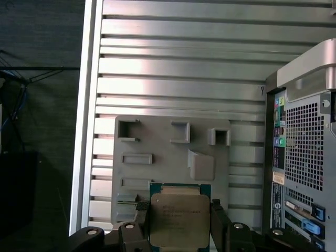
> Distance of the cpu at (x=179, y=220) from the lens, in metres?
0.149 metres
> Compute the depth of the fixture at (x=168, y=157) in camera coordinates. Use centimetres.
39.2 centimetres
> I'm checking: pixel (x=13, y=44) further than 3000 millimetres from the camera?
no
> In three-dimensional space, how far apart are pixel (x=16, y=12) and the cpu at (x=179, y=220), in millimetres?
1729 millimetres
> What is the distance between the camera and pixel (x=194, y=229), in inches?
5.8 inches
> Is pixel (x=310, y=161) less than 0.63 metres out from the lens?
yes
